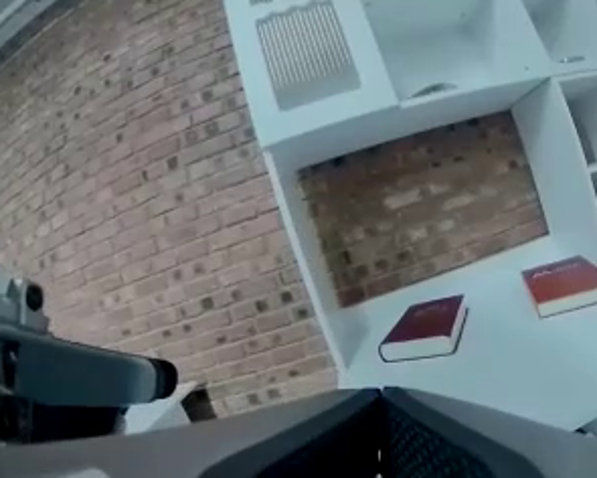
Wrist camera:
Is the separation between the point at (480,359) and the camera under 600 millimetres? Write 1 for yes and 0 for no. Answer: 1
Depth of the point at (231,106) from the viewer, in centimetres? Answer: 98.1
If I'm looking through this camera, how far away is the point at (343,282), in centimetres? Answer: 93.1
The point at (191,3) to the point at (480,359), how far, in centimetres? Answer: 143.3
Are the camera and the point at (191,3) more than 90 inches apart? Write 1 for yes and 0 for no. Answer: 0
